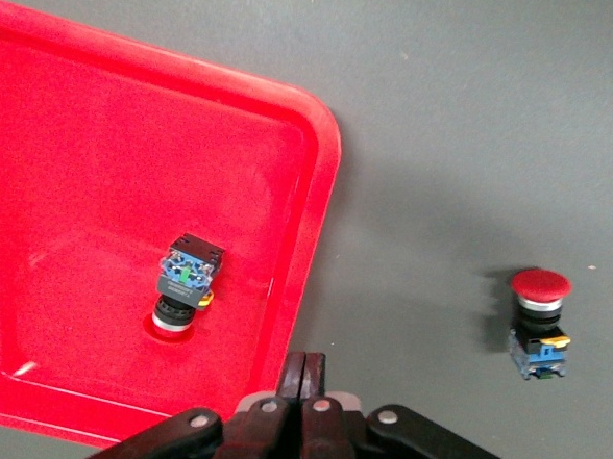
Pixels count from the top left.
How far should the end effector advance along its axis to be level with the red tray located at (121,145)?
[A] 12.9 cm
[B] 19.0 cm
A
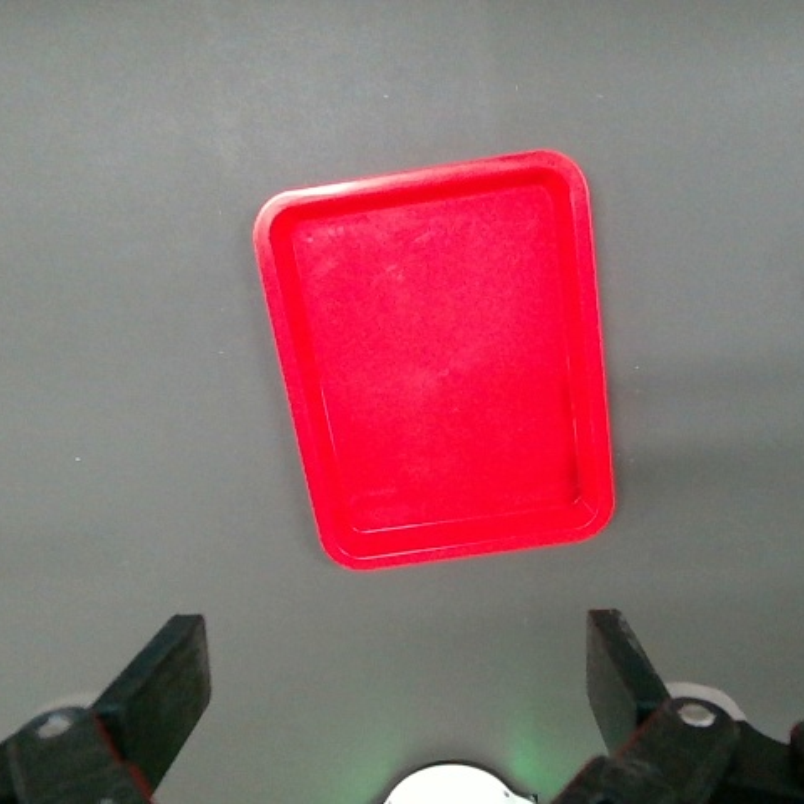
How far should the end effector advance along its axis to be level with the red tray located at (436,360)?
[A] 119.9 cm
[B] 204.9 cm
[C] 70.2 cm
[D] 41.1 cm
D
